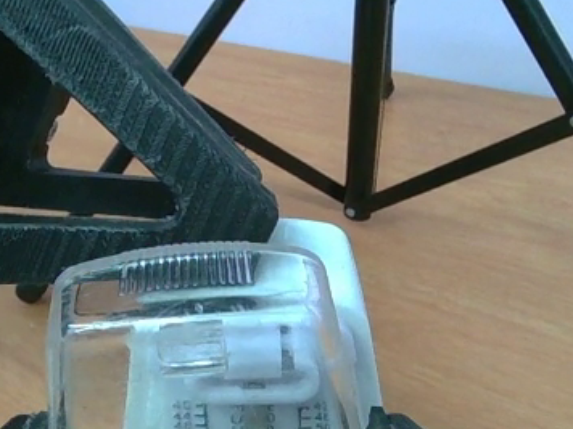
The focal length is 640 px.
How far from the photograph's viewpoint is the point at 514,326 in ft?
1.227

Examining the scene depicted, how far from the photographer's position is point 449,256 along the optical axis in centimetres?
42.8

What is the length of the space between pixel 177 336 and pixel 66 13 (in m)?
0.046

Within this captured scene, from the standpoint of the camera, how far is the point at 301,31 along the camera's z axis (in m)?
0.708

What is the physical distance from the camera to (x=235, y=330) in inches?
3.35

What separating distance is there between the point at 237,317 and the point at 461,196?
0.422 metres

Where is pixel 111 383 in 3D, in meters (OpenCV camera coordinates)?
(-0.024, 0.023, 0.084)

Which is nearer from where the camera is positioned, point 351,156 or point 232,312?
point 232,312

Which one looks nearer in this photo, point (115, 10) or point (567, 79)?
point (567, 79)

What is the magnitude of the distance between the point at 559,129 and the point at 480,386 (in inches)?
5.29

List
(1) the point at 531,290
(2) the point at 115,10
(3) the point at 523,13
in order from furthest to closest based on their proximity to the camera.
(2) the point at 115,10, (1) the point at 531,290, (3) the point at 523,13

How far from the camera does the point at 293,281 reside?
8.8 cm

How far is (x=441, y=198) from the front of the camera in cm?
48.5

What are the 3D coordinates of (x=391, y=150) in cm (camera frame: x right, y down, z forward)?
(8.6, -5.3, 54.4)

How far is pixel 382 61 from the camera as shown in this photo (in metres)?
0.376

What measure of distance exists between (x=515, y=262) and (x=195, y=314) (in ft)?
1.221

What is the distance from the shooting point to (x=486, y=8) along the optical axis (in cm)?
60.4

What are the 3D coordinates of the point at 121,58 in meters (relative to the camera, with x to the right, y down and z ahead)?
(-0.023, -0.022, 0.086)

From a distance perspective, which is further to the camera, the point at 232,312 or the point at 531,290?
the point at 531,290

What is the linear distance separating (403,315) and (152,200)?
0.250 m

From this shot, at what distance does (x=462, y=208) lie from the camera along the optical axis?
1.550 ft

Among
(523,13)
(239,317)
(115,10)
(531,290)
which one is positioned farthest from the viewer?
(115,10)

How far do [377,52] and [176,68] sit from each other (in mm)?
116
